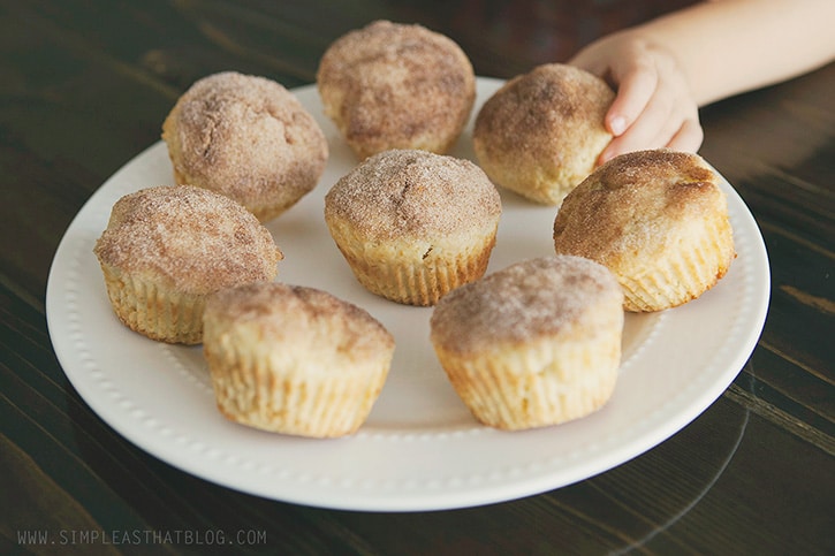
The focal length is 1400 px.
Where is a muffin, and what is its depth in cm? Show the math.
Position in the image: (295, 358)
Endpoints: (205, 333), (382, 383)
Span in the image = sqrt((382 - 205)^2 + (383 - 333)^2) = 184 px
Real span ≈ 6.6 cm
Distance = focal length * real span / span in the image = 1400 * 6.6 / 184 = 50.2 cm
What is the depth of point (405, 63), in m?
0.688
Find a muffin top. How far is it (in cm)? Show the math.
Position in the image: (296, 324)
Endpoints: (206, 305), (393, 342)
Span in the image = sqrt((393 - 206)^2 + (342 - 305)^2) = 191 px
Real span ≈ 6.9 cm
Distance = focal length * real span / span in the image = 1400 * 6.9 / 191 = 50.6 cm
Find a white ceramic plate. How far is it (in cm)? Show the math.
Position in the image: (415, 389)
Endpoints: (58, 355), (731, 378)
Span in the image = sqrt((731 - 58)^2 + (378 - 355)^2) = 673 px
Real span ≈ 25.7 cm
Distance = focal length * real span / span in the image = 1400 * 25.7 / 673 = 53.5 cm
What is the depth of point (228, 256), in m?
0.563
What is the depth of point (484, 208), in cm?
59.6
